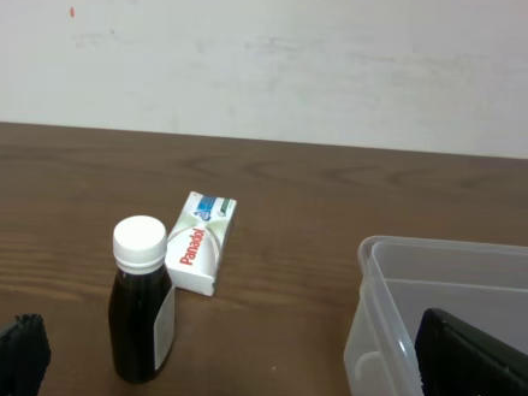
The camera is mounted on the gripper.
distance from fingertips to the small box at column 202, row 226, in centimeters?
27.3
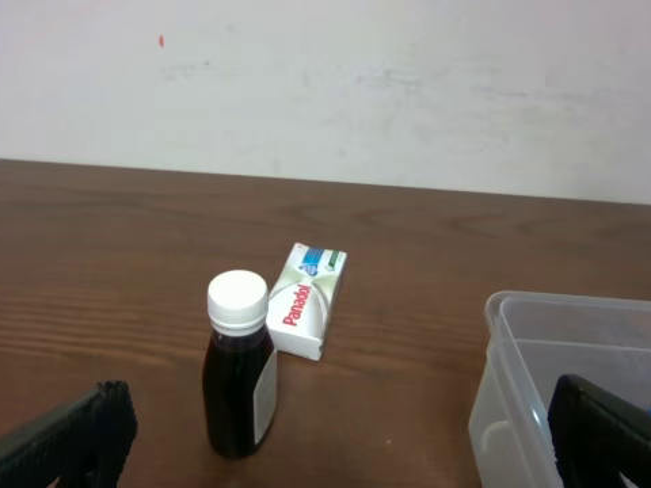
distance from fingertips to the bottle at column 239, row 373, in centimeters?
14.0
